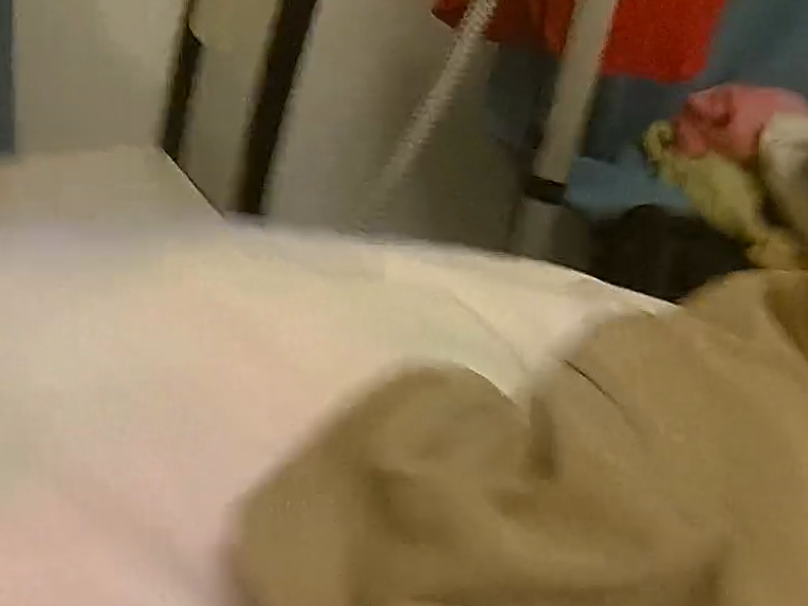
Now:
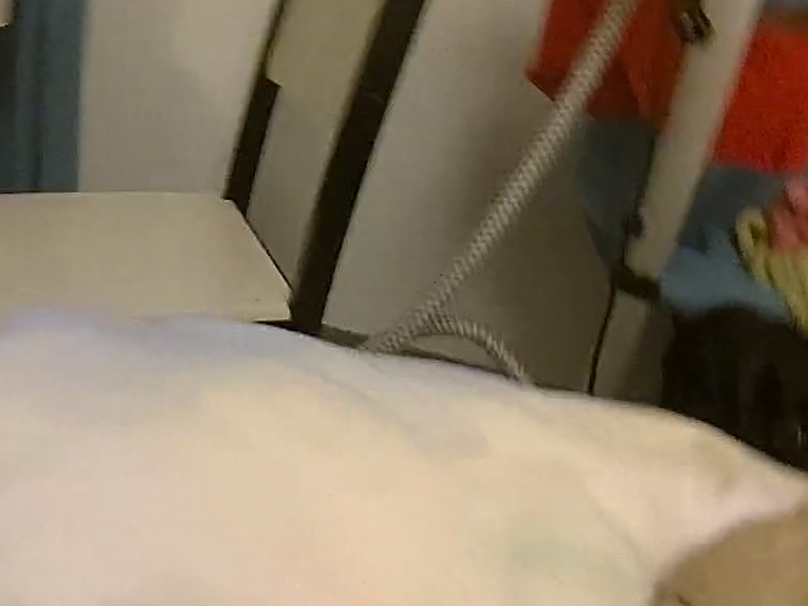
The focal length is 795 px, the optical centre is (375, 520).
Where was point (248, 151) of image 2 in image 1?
[176, 104]
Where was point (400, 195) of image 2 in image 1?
[324, 134]
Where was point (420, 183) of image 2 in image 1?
[342, 121]
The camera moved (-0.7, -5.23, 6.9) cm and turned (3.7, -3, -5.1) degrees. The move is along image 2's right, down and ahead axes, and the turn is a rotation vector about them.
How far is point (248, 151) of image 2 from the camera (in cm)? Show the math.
Match in image 1: (176, 104)
Lens distortion: too large to triangulate
Estimated depth ≈ 100.9 cm
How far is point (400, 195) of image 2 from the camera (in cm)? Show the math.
Match in image 1: (324, 134)
Lens distortion: too large to triangulate
Estimated depth ≈ 130.5 cm
